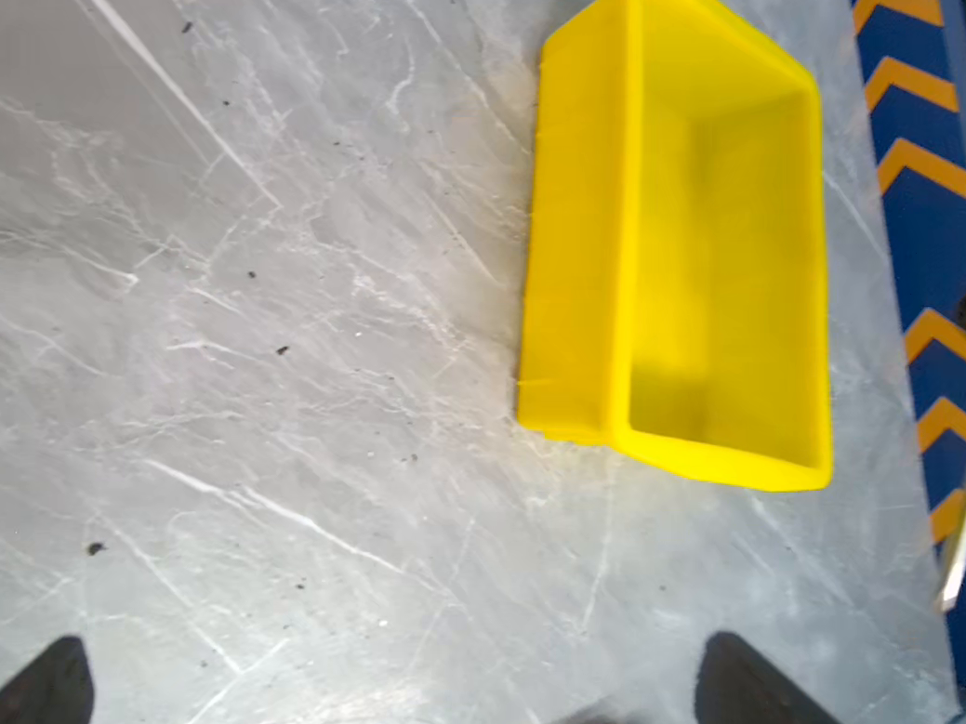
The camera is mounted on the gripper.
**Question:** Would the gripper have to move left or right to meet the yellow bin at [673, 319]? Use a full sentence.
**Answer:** With respect to the fingers, the yellow bin at [673, 319] is located on the right.

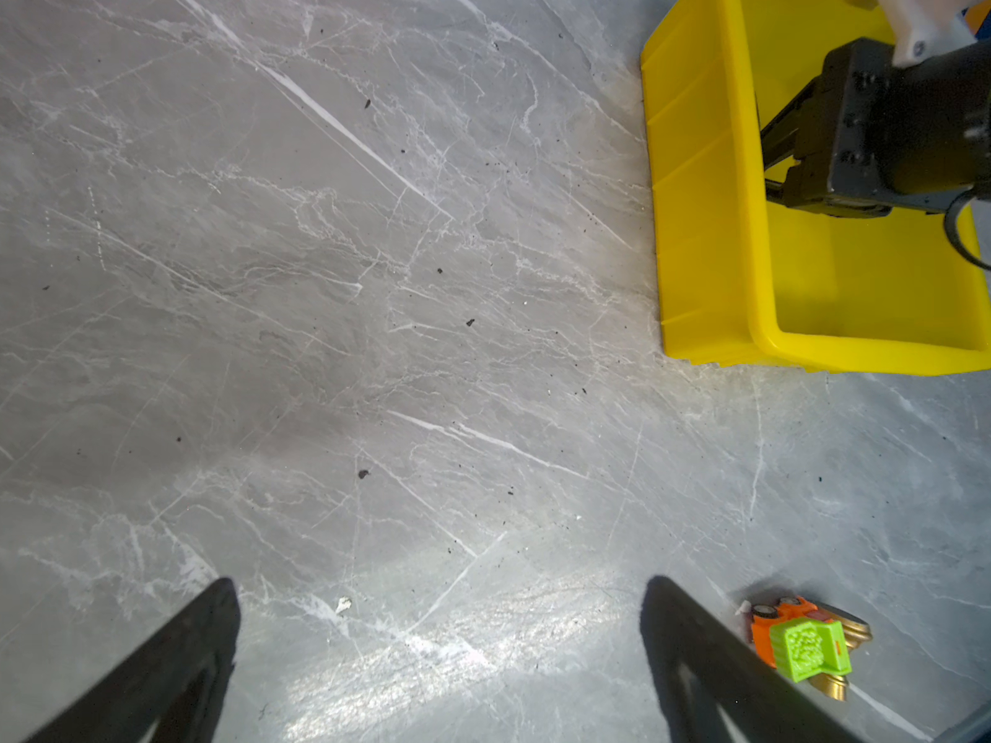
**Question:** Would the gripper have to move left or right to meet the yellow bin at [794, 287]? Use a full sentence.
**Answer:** With respect to the fingers, the yellow bin at [794, 287] is located on the right.

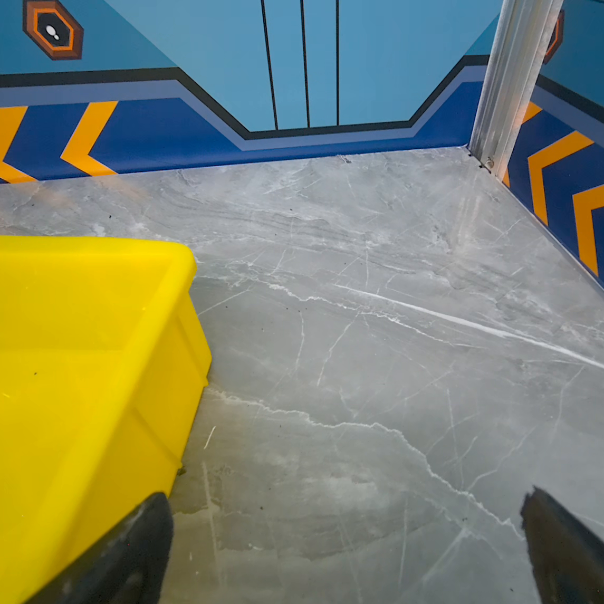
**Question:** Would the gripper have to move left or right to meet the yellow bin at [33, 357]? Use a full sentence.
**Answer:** With respect to the fingers, the yellow bin at [33, 357] is located on the left.

